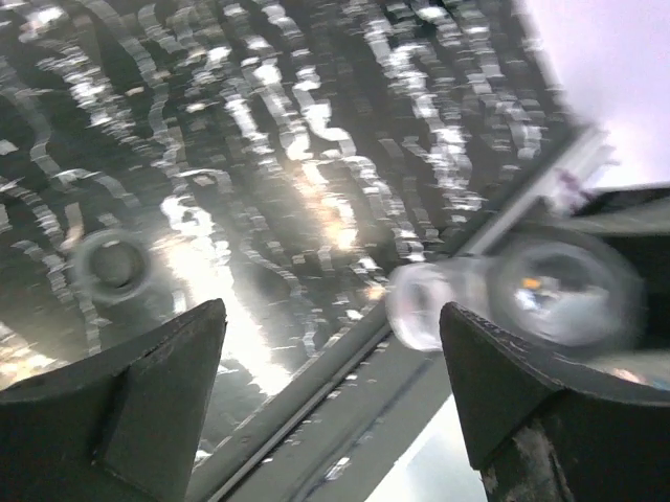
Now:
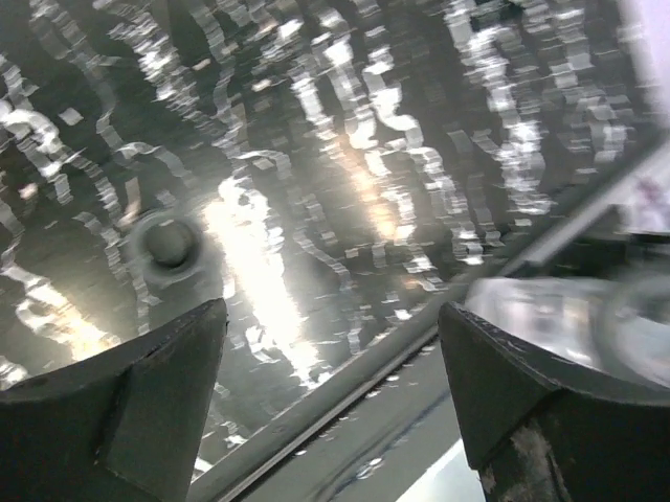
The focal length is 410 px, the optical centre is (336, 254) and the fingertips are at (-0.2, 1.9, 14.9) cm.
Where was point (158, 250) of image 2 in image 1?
[103, 271]
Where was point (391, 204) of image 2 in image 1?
[331, 210]
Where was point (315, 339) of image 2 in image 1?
[271, 345]
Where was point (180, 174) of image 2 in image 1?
[121, 195]
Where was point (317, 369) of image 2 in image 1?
[276, 375]
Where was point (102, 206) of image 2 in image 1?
[41, 232]
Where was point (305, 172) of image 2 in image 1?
[245, 185]
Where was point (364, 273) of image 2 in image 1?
[313, 277]
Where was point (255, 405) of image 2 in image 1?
[217, 417]
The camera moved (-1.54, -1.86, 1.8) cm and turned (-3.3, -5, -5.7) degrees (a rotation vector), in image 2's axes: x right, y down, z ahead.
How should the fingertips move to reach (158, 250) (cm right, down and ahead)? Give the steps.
Same point in image 1: (103, 271)
Lens distortion: small
With the camera's turn undone = (103, 271) rotated by (3.3, 5, 5.7) degrees = (149, 227)
Disparity in y = 227 - 250 = -23 px
Pixels from centre = 227 - 254 = -27 px
Depth = (focal length · move down - pixels from centre · move ahead) / disparity = (410 · (-1.86) - (-27) · 1.8) / (-23) = (-762.6 - (-48.6)) / (-23) = -714 / (-23) = 31.0 cm
Right of the camera = (x - centre x) · depth / focal length = (158 - 336) · 31.0 / 410 = -13.5 cm
Down from the camera = (y - centre y) · depth / focal length = (250 - 254) · 31.0 / 410 = -0.3 cm
From the fingertips = (right, down, depth) - fingertips = (-13.5, -0.3, 31.0) - (-0.2, 1.9, 14.9) = (-13.3, -2.2, 16.1) cm
Between the fingers? no
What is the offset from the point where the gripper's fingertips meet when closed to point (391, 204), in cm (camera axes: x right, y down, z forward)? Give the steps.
Same point in image 1: (331, 210)
Lens distortion: small
With the camera's turn undone = (331, 210) rotated by (3.3, 5, 5.7) degrees = (373, 187)
Disparity in x = 373 - 391 = -18 px
Pixels from centre = 373 - 336 = 37 px
Depth = (focal length · move right - pixels from centre · move ahead) / disparity = (410 · (-1.54) - 37 · 1.8) / (-18) = (-631.4 - 66.6) / (-18) = -698 / (-18) = 38.8 cm
Right of the camera = (x - centre x) · depth / focal length = (391 - 336) · 38.8 / 410 = 5.2 cm
Down from the camera = (y - centre y) · depth / focal length = (204 - 254) · 38.8 / 410 = -4.7 cm
From the fingertips = (right, down, depth) - fingertips = (5.2, -4.7, 38.8) - (-0.2, 1.9, 14.9) = (5.4, -6.6, 23.9) cm
Between the fingers? no
